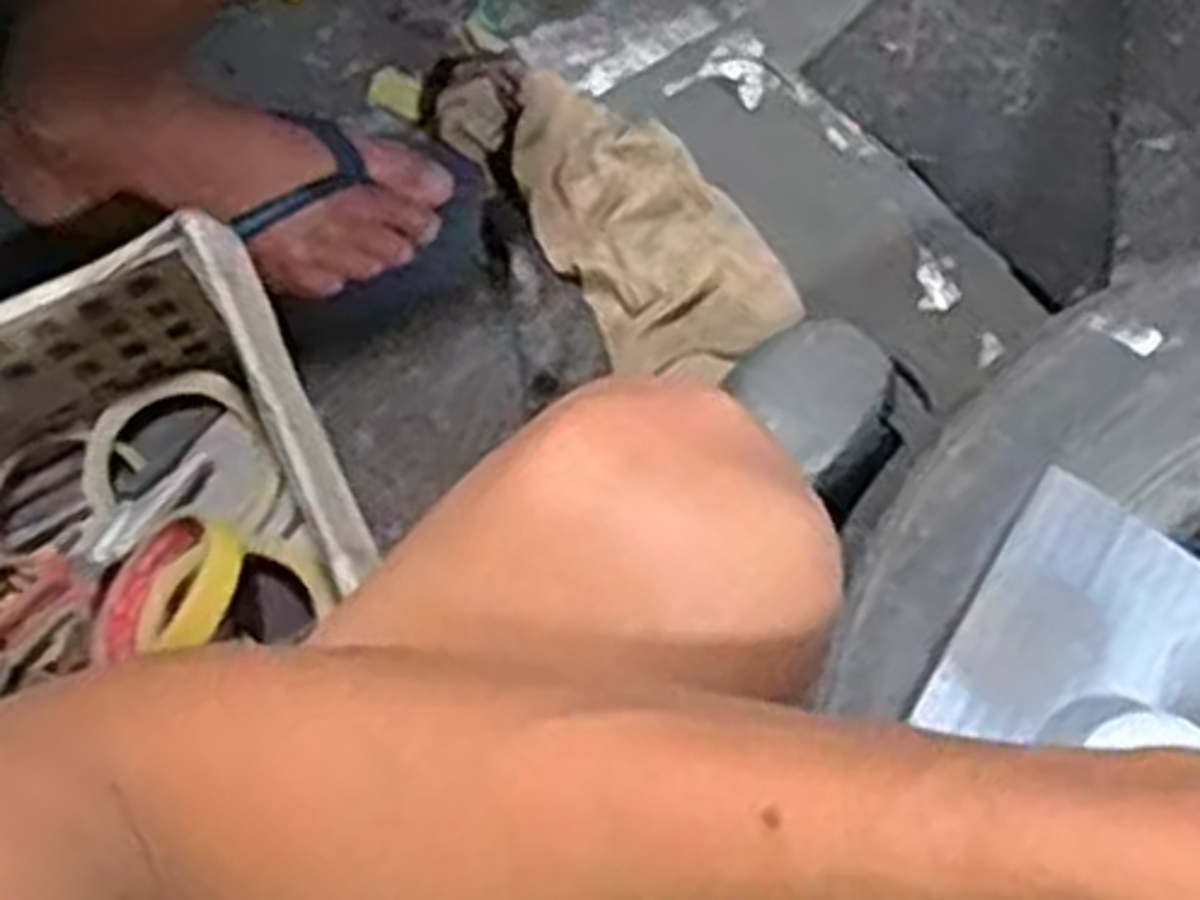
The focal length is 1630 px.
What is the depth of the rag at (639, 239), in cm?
88.0
